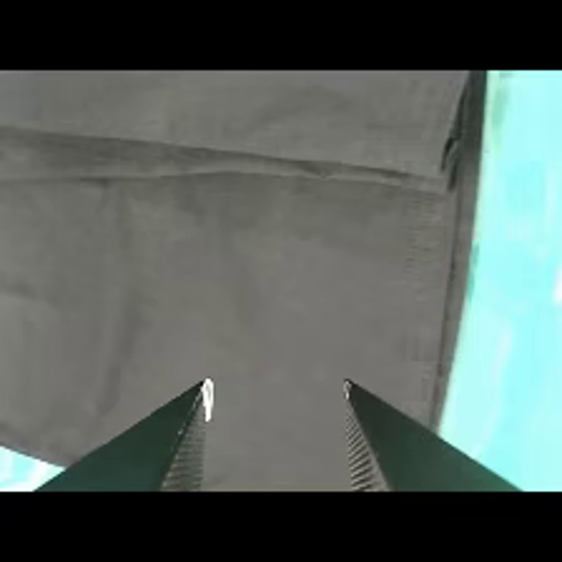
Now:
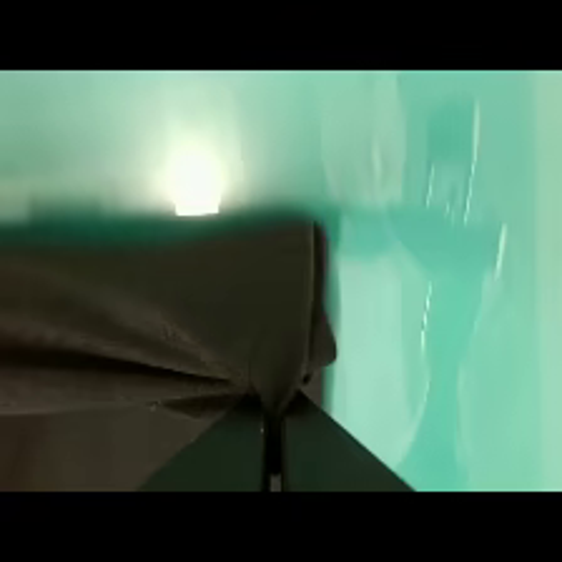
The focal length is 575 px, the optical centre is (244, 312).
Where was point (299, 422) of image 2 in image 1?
on the gripper
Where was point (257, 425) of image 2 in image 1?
on the gripper
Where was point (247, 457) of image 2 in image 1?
on the gripper
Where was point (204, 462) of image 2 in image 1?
on the gripper
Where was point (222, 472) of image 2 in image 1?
on the gripper
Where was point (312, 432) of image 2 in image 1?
on the gripper
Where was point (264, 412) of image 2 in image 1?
on the gripper
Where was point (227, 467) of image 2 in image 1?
on the gripper
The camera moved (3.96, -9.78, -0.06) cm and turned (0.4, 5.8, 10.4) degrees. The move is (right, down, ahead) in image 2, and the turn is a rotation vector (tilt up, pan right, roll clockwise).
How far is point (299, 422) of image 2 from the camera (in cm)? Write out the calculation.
Same point in image 1: it moves with the camera, so can't triangulate
Depth ≈ 13.8 cm
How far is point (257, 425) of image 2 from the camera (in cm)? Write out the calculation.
Same point in image 1: it moves with the camera, so can't triangulate
Depth ≈ 13.4 cm
